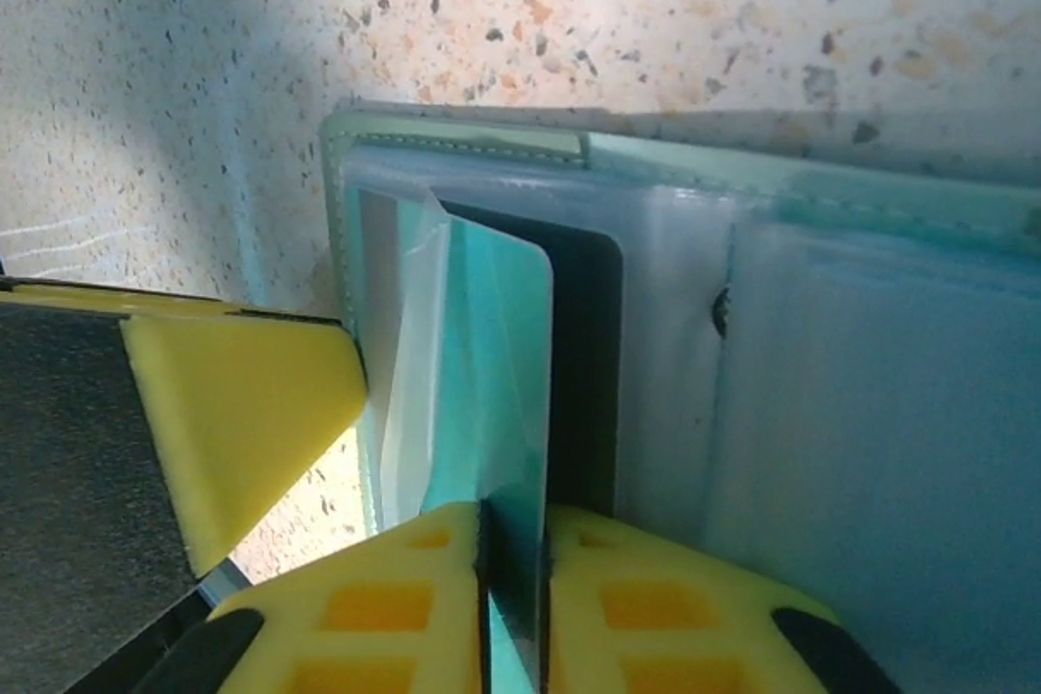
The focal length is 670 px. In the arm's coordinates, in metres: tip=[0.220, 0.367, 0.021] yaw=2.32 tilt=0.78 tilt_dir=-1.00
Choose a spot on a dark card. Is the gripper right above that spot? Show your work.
Dark card: pixel (584, 369)
Spot straight below the gripper: (514, 538)
Offset right in the picture ≈ 0.008 m
Offset up in the picture ≈ 0.026 m
Picture right, in the arm's axes = (cos(yaw), sin(yaw)) = (cos(2.32), sin(2.32)) = (-0.681, 0.732)
Picture up, in the arm's axes = (-sin(yaw), cos(yaw)) = (-0.732, -0.681)
Move = offset right × picture right + offset up × picture up = 0.008 × (-0.681, 0.732) + 0.026 × (-0.732, -0.681) = (-0.024, -0.012) m
Target = tip + move = (0.220, 0.367) + (-0.024, -0.012) = (0.196, 0.355) m
Length of the move = √((-0.024)² + (-0.012)²) = 0.027 m
Lined up (within 0.02 m)? 0.027 ≥ 0.02, so no
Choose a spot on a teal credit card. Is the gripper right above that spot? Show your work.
Teal credit card: pixel (505, 369)
Spot straight below the gripper: (514, 538)
Offset right in the picture ≈ 0.000 m
Offset up in the picture ≈ 0.026 m
Picture right, in the arm's axes = (cos(yaw), sin(yaw)) = (cos(2.32), sin(2.32)) = (-0.681, 0.732)
Picture up, in the arm's axes = (-sin(yaw), cos(yaw)) = (-0.732, -0.681)
Move = offset right × picture right + offset up × picture up = 0.000 × (-0.681, 0.732) + 0.026 × (-0.732, -0.681) = (-0.019, -0.018) m
Target = tip + move = (0.220, 0.367) + (-0.019, -0.018) = (0.201, 0.349) m
Length of the move = √((-0.019)² + (-0.018)²) = 0.026 m
Lined up (within 0.02 m)? 0.026 ≥ 0.02, so no
